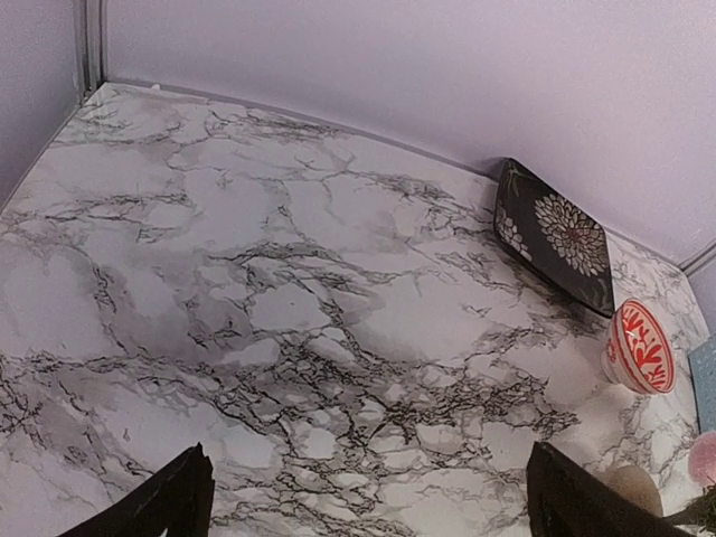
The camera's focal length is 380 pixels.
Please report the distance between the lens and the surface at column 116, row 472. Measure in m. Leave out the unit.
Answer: 0.167
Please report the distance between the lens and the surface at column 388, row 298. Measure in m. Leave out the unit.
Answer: 0.308
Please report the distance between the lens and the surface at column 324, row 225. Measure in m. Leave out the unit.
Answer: 0.326
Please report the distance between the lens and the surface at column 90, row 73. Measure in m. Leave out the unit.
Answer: 0.328
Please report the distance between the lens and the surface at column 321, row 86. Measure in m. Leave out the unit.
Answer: 0.410
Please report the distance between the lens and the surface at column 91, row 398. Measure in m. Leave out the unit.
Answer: 0.183
